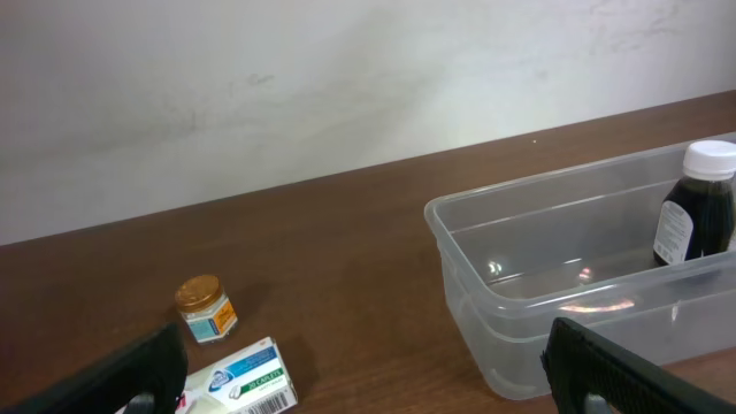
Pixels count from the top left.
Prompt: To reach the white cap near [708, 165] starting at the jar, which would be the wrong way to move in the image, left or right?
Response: left

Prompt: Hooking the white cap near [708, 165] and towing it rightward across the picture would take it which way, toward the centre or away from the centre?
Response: away from the centre

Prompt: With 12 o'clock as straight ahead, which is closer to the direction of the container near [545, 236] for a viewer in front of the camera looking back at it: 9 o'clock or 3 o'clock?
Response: 9 o'clock

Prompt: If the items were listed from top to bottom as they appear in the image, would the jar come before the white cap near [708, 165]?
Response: no

